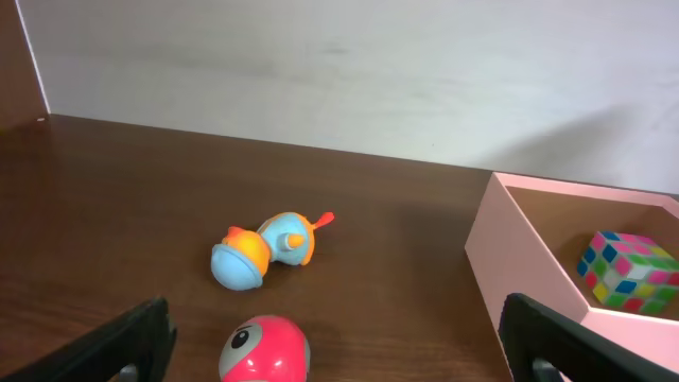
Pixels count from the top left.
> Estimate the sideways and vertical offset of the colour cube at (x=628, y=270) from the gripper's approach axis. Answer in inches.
Move 10.8 inches right and 5.3 inches down.
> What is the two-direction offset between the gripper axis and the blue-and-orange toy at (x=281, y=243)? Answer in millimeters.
Go 55 millimeters left and 117 millimeters down.
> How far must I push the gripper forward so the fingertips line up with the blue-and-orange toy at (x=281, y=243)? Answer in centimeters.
About 20.3 centimeters.
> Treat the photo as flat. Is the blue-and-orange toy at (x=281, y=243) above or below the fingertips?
The blue-and-orange toy at (x=281, y=243) appears above the fingertips in the photo.
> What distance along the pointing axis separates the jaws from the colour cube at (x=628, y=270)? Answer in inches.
Approximately 7.4 inches.
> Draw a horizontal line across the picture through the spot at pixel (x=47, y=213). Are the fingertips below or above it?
In the picture, the fingertips are below the spot at pixel (x=47, y=213).
